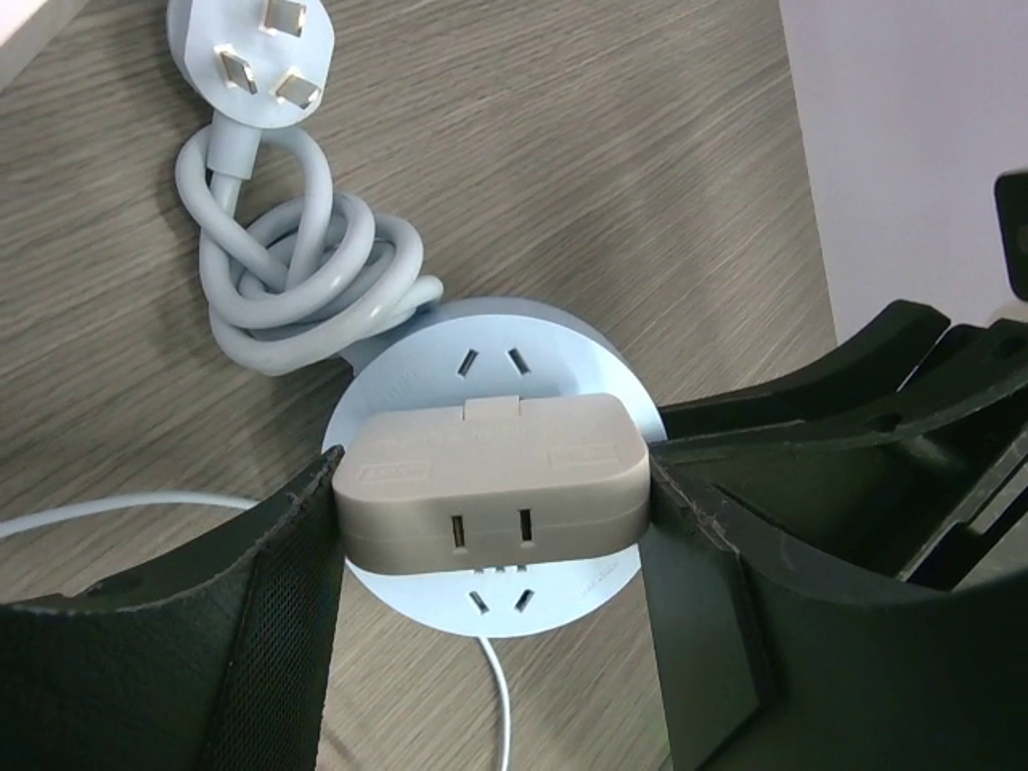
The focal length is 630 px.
If the robot picked up the white plug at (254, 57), it would carry it to the beige rectangular plug adapter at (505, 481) by moving it to the right in the frame.
The beige rectangular plug adapter is the target; the vertical direction the white plug needs to travel in the image is down.
